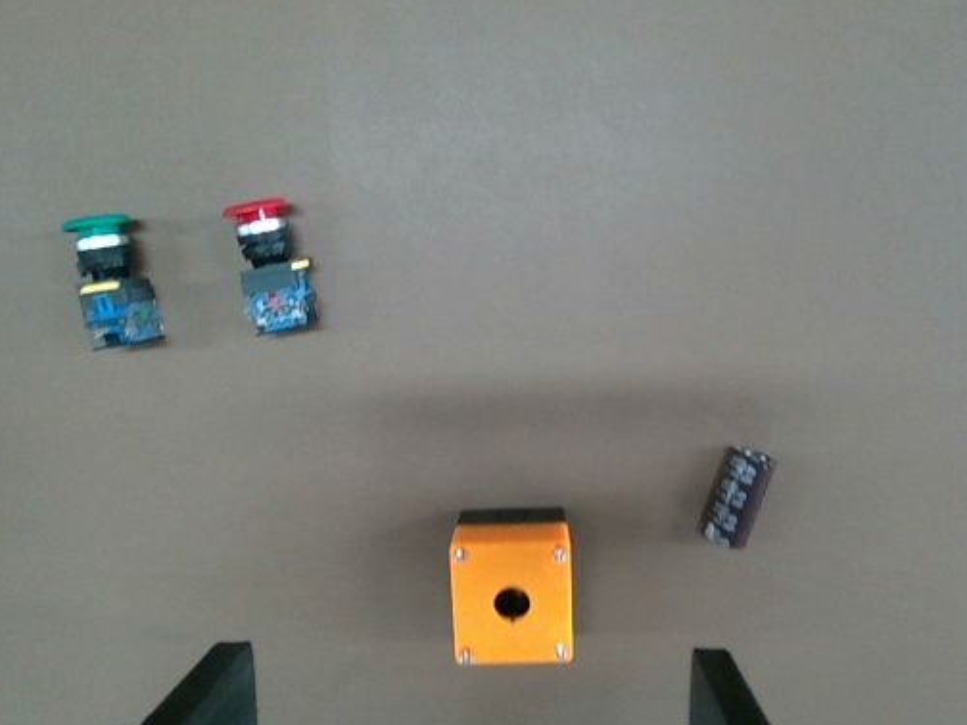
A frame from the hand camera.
1. Fingertips to the red button at pixel (269, 269): how far?
I estimate 0.341 metres.
2. Fingertips to the green button at pixel (108, 279): how far?
I estimate 0.386 metres.
